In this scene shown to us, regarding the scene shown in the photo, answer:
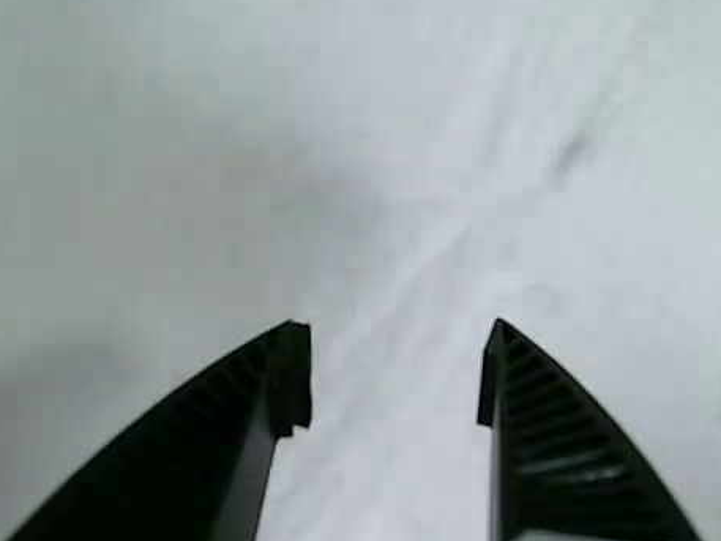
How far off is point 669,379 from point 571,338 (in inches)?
0.96

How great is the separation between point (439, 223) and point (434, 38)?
4.6 cm

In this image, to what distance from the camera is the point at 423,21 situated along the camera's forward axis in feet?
0.570

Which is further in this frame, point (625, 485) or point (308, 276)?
point (308, 276)

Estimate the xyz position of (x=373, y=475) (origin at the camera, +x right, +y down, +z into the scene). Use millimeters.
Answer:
(3, 46, 161)

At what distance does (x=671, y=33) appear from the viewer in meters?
0.178

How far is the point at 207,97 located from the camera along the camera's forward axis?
0.168m

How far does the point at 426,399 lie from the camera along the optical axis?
163mm

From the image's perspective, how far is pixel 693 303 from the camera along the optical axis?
0.171m

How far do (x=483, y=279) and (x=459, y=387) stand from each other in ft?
0.083

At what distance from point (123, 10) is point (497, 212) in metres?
0.102

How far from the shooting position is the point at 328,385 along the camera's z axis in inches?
6.37

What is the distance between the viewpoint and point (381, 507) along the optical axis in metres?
0.160

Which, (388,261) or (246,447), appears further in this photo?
(388,261)

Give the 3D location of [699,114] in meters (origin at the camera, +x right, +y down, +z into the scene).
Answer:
(0.083, -0.038, 0.176)

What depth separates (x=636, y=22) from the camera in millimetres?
178

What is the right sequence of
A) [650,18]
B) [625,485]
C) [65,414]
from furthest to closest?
[650,18]
[65,414]
[625,485]

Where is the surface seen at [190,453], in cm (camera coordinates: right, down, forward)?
(-2.3, 2.5, 9.8)

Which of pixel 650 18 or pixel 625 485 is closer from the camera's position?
pixel 625 485

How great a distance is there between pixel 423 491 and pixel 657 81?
114 millimetres

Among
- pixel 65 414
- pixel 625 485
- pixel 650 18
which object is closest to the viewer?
pixel 625 485

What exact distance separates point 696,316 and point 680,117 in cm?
4.8

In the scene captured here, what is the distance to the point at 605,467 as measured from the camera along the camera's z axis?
0.313ft
